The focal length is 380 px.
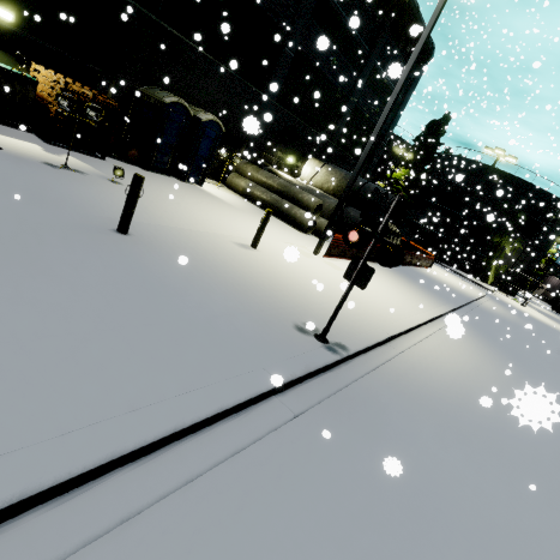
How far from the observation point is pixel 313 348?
6.52 m

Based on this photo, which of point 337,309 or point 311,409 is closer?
point 311,409

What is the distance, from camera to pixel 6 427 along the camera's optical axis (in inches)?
109

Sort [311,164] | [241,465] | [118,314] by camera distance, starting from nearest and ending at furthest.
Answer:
1. [241,465]
2. [118,314]
3. [311,164]

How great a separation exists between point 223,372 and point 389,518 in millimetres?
2458

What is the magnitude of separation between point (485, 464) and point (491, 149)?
97.4 ft

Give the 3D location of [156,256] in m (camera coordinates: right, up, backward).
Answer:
(-2.31, 0.43, -7.25)

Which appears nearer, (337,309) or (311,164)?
(337,309)

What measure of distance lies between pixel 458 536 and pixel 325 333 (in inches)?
142

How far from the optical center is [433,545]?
3881mm

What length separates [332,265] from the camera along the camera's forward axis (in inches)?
555

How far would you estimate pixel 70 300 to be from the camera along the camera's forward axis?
4648 millimetres

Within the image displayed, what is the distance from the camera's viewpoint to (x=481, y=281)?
156 feet

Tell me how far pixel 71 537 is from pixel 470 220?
5148cm

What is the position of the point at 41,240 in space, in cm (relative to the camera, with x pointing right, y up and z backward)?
(-354, 57, -578)

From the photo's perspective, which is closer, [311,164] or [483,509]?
[483,509]

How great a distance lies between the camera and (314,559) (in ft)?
10.3

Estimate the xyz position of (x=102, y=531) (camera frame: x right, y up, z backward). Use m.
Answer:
(-1.24, -1.77, -2.58)

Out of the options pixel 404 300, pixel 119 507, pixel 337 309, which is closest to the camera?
pixel 119 507

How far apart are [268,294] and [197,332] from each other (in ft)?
9.63

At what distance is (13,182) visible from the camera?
7916 millimetres

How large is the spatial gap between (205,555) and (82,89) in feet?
46.7

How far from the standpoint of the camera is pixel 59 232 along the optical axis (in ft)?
20.8
